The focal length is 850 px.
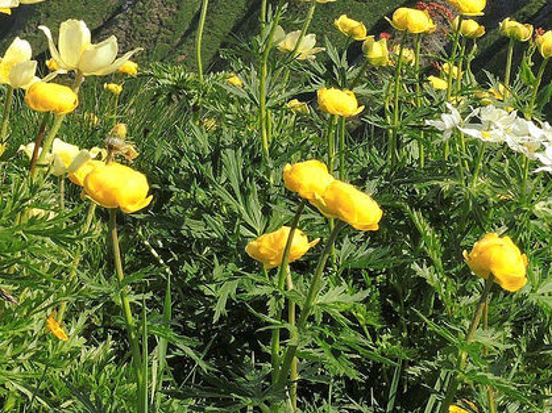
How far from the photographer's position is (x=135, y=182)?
150 cm

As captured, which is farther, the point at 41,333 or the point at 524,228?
the point at 524,228

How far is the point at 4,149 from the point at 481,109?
4.51ft

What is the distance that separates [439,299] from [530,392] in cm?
45

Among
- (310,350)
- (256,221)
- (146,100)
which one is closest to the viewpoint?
(310,350)

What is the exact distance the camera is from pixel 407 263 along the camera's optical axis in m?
2.54

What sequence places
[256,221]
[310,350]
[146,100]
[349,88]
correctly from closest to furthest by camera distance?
[310,350]
[256,221]
[349,88]
[146,100]

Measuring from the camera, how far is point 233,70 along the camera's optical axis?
12.1 ft

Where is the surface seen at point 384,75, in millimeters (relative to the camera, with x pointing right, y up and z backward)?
(432, 528, -3392)

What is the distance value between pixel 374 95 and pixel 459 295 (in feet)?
2.96

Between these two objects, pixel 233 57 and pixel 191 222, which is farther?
pixel 233 57

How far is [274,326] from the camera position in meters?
1.91

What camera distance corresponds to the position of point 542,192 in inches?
104

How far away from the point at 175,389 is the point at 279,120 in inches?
63.0

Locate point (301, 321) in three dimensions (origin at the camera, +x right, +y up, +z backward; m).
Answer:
(0.05, -0.24, -1.81)

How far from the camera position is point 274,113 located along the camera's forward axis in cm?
332

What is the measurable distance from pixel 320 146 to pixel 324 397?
0.96m

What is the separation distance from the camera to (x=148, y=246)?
111 inches

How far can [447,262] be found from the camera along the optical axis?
258 centimetres

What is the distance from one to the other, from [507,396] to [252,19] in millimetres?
74979

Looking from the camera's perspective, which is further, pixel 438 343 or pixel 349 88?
pixel 349 88

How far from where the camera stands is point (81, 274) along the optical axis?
79.3 inches

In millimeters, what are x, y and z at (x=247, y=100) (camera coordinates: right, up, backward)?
(-115, 421, -3326)
